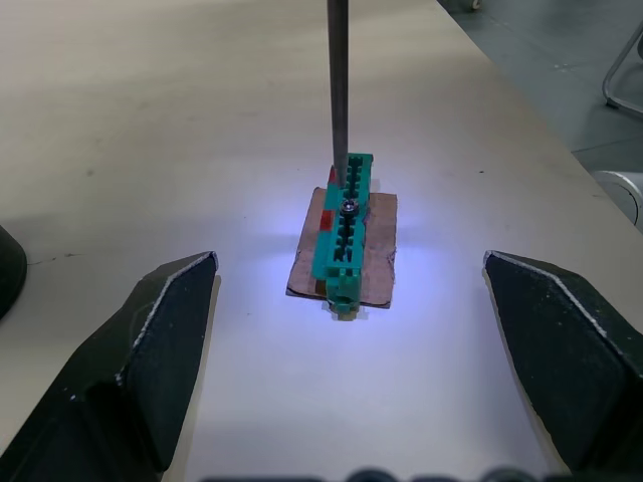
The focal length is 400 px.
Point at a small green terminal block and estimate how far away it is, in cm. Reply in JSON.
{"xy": [338, 261], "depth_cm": 8.8}
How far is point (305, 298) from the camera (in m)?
0.103
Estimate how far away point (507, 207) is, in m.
0.121
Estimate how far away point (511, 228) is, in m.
0.115
